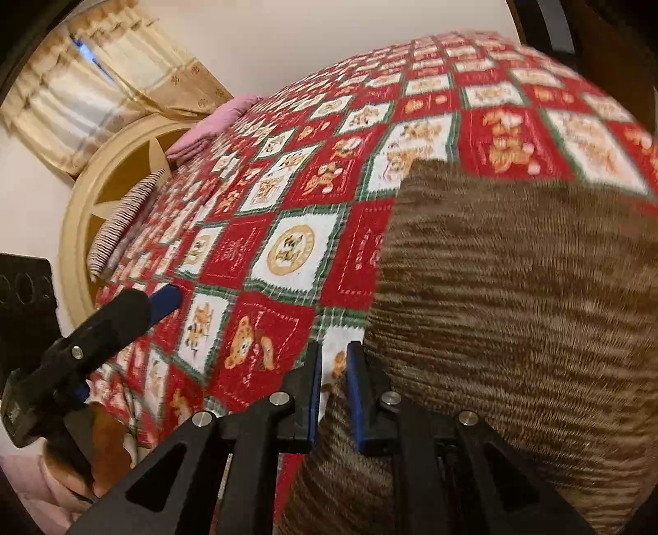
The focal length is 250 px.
Input: In terms of distance from the camera, does the spot at pixel <376, 405> exceed the spot at pixel <286, 99>?
Output: no
Input: Which is closer to where the photo was taken from, the spot at pixel <243, 434> or the spot at pixel <147, 157>?
Output: the spot at pixel <243, 434>
Input: Judging by depth only, is the spot at pixel <287, 348> nearer to the viewer than the spot at pixel <355, 401>?
Output: no
Input: What's the camera depth reading for the spot at pixel <266, 422>? In millimeters, please.
Output: 62 millimetres
Input: In the actual world, the spot at pixel <376, 405> is how far from the spot at pixel <147, 157>? In millimeters, please.
Output: 1838 millimetres
Input: Find the real distance, not the image one, between the spot at pixel <287, 348> and the spot at pixel <243, 434>. In millimeters, please.
Output: 90 millimetres
